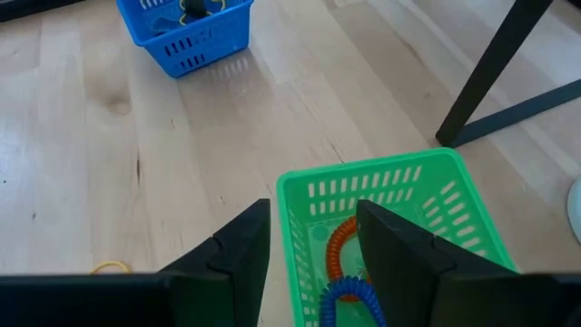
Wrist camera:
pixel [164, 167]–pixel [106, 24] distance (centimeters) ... 23
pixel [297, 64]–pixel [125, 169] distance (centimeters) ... 19
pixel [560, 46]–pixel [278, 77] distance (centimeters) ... 28
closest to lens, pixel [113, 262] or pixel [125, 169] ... pixel [113, 262]
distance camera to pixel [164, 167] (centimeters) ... 26
